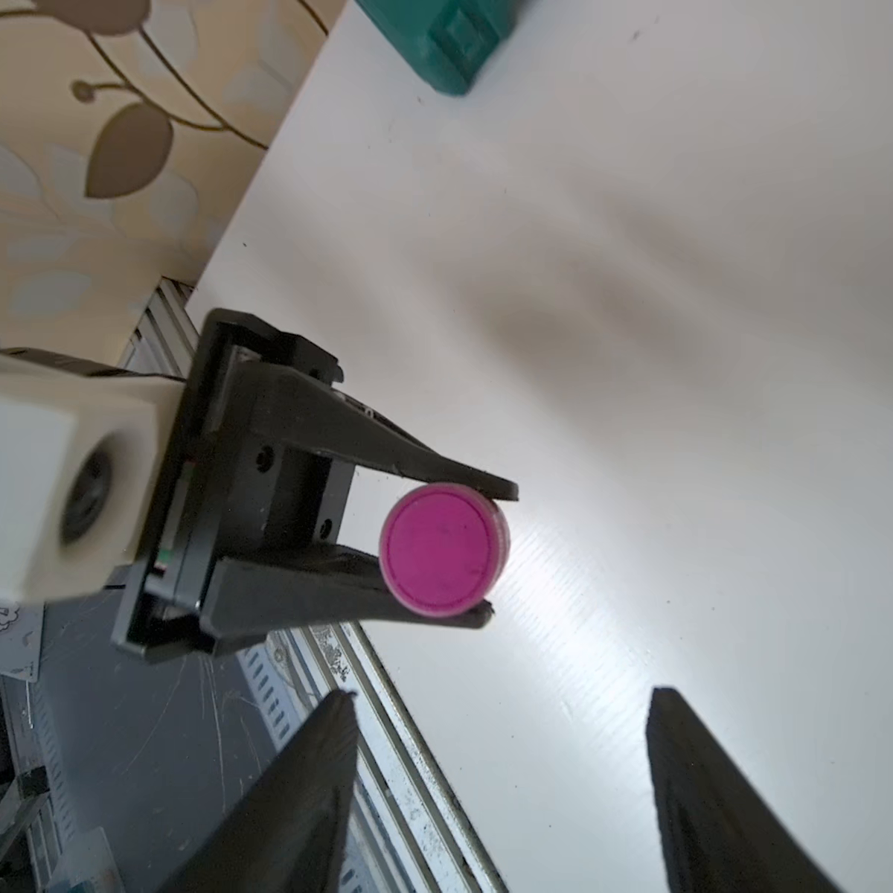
Say how far the tool tip is from the round magenta lid. Use centimeters. Leave out the unit.
Answer: 6.2
